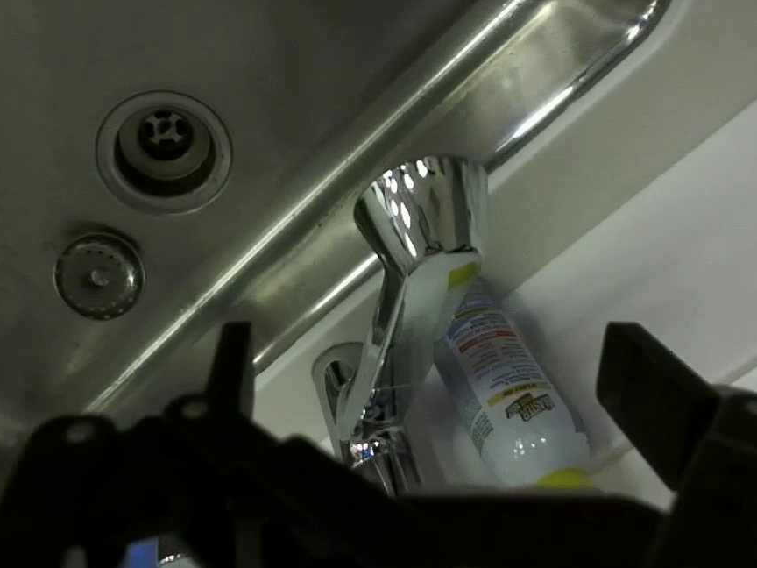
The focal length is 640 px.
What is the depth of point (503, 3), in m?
0.507
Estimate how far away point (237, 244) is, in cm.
60.6
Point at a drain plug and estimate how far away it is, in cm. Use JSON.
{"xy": [98, 270], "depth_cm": 58.2}
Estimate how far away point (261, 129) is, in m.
0.555
